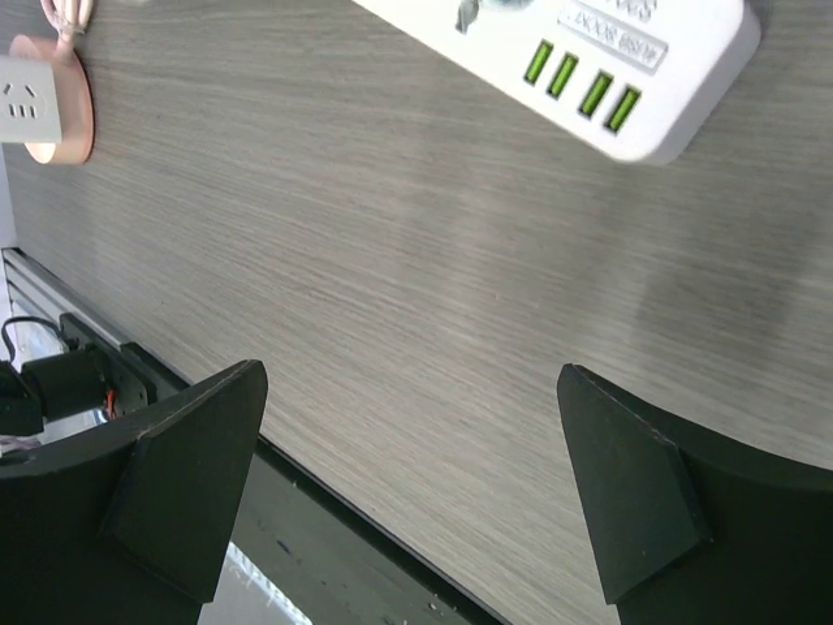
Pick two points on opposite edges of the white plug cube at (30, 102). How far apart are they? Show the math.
Real span ≈ 5.8 cm
Edge pixels: (30, 59), (30, 141)
Span in the image = 141 - 59 = 82 px
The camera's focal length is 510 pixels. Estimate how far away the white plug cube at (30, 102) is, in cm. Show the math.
Depth = focal length * real span / span in the image = 510 * 5.8 / 82 = 36.1 cm
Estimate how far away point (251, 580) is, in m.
0.420
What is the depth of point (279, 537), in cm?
37.6
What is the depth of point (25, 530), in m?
0.060
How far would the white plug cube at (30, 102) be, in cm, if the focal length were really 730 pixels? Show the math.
Depth = focal length * real span / span in the image = 730 * 5.8 / 82 = 51.6 cm
